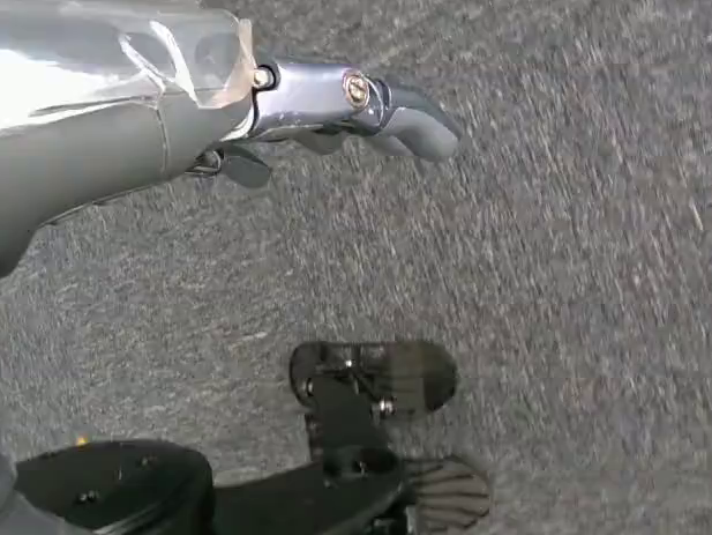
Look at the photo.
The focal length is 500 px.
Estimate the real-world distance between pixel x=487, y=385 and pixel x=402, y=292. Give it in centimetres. 12.1 centimetres
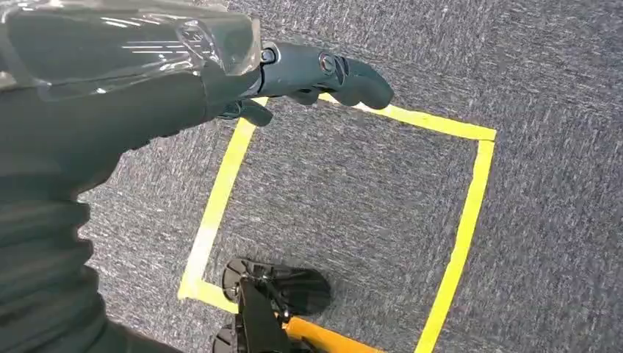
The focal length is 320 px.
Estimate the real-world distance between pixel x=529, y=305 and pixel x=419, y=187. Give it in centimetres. 24.1 centimetres
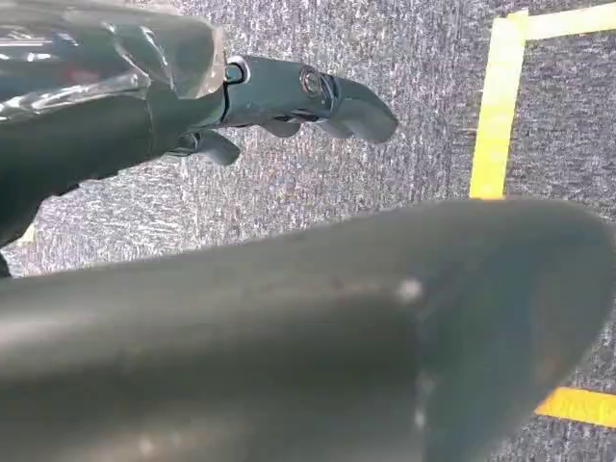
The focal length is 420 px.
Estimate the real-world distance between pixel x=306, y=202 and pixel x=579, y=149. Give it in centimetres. 29.9 centimetres
